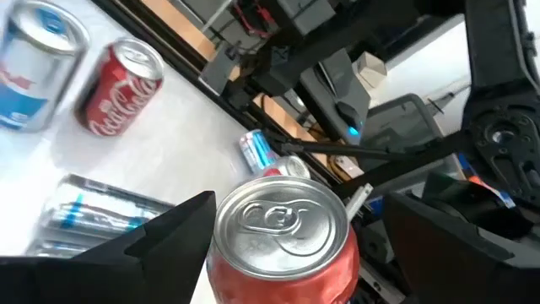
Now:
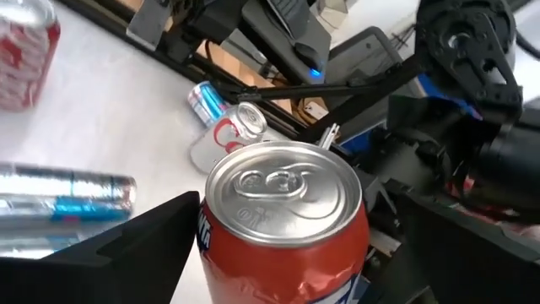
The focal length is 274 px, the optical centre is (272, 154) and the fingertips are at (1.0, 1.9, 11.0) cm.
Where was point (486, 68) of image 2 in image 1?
[525, 169]
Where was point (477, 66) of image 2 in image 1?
[517, 164]
